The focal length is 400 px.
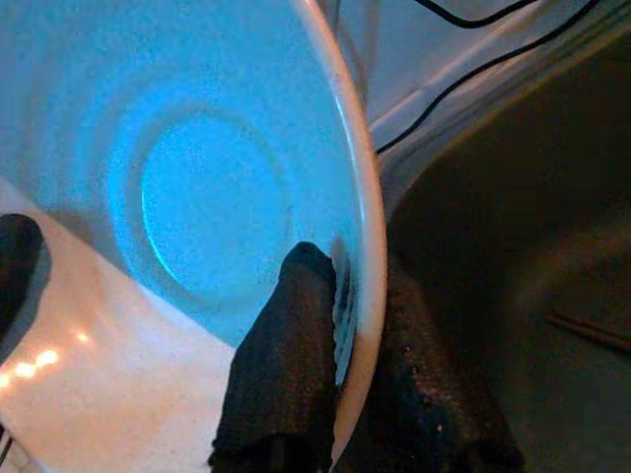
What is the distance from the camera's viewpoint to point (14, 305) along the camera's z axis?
0.504ft

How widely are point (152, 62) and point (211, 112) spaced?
0.024 metres

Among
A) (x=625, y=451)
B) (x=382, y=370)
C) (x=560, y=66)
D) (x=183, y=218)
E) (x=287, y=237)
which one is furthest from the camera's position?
(x=560, y=66)

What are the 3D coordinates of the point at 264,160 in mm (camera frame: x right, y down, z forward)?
(-15, -22, 119)

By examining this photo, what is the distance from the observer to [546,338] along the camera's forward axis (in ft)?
1.176

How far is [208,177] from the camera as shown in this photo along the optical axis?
0.133 metres

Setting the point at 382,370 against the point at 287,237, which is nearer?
the point at 382,370

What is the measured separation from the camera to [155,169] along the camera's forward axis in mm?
145

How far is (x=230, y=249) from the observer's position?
0.137 m

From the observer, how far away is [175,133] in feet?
0.439

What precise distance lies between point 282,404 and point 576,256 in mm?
413

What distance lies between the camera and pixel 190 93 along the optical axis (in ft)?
0.405

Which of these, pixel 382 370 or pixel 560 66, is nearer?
pixel 382 370

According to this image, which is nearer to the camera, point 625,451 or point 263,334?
point 263,334

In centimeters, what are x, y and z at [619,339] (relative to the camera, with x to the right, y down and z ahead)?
(24.6, 8.7, 31.5)

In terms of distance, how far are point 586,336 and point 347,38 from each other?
0.397m

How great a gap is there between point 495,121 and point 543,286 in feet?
0.553

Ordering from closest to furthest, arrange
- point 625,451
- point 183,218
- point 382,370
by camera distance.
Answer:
1. point 382,370
2. point 183,218
3. point 625,451

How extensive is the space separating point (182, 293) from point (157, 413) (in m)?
0.046

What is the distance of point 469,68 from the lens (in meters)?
0.429

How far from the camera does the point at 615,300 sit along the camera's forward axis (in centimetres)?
33.9

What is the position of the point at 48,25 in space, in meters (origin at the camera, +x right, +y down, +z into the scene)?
(-0.083, -0.065, 0.123)

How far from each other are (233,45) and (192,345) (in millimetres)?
108
